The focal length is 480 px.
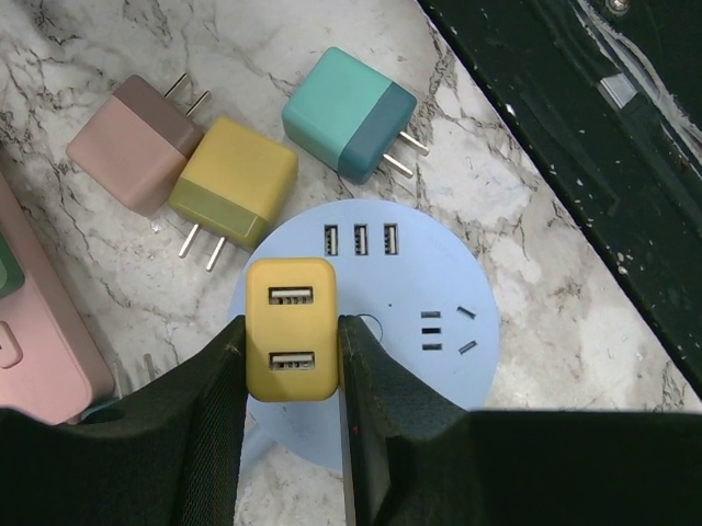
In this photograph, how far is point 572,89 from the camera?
9.39 inches

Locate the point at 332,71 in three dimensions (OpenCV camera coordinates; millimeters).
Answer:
(-8, -81, 201)

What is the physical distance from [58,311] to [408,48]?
198mm

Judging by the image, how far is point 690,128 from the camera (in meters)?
0.238

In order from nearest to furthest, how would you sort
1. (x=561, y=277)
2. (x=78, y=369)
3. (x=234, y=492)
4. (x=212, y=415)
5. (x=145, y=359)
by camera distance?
(x=212, y=415) → (x=234, y=492) → (x=78, y=369) → (x=145, y=359) → (x=561, y=277)

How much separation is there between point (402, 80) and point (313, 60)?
1.72 inches

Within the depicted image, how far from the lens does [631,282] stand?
231 millimetres

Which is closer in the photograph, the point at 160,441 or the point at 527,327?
the point at 160,441

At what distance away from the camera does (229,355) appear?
11.1cm

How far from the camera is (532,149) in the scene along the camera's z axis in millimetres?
234

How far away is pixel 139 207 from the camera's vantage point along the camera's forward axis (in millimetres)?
195

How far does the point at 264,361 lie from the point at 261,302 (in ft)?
0.052

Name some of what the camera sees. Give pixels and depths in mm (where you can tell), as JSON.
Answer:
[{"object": "round blue hub", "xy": [426, 367]}, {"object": "yellow plug", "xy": [292, 322], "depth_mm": 131}]

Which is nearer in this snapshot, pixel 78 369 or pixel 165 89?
pixel 78 369

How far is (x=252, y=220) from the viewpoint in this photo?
190mm

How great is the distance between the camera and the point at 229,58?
8.85 inches

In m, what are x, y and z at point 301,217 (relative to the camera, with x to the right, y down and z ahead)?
(-0.020, -0.018, 0.188)

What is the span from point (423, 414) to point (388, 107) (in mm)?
154
